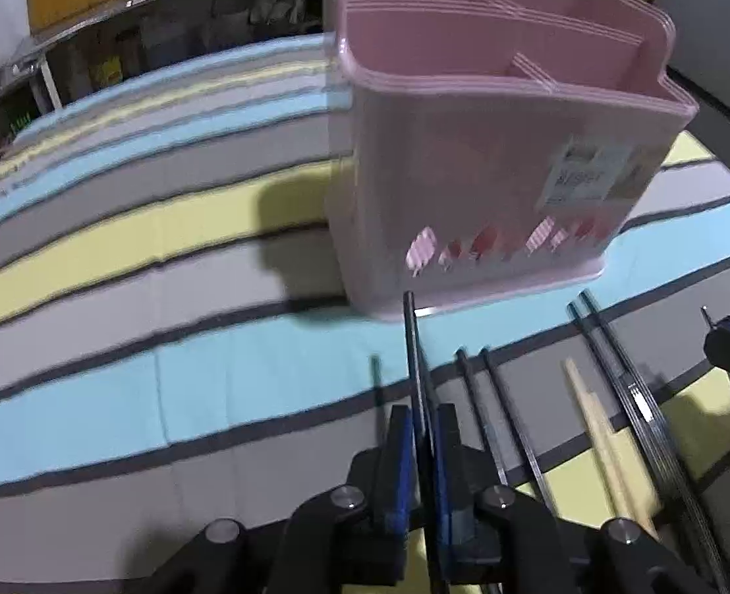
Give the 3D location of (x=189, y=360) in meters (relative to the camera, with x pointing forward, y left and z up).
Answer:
(0.167, 0.078, -0.027)

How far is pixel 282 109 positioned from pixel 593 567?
12.55 inches

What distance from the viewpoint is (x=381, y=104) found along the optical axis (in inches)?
3.94

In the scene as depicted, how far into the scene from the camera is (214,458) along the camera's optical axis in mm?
143

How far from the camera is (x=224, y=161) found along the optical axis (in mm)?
245

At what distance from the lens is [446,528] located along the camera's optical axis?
0.069 m

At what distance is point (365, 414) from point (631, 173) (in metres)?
0.150

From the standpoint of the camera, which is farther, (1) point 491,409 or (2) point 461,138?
(1) point 491,409

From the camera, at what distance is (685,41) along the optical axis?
25.82 inches

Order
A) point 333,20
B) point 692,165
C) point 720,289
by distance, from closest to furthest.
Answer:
1. point 333,20
2. point 720,289
3. point 692,165

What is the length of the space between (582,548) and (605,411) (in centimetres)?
11.3

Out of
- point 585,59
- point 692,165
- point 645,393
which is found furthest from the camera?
point 692,165

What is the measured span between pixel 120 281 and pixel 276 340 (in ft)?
0.326

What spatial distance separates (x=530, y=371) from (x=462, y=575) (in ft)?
0.387

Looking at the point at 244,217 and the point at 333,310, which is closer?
the point at 333,310

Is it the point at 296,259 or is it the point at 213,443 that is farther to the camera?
the point at 296,259

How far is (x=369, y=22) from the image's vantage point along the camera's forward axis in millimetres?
115

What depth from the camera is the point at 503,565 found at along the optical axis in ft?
0.199

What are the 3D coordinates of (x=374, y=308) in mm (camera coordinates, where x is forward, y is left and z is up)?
(179, -4, -5)

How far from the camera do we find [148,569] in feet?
0.378

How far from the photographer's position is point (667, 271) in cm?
19.7

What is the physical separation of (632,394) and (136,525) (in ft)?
0.742

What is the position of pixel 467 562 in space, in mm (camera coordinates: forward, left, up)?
(62, -18, -49)
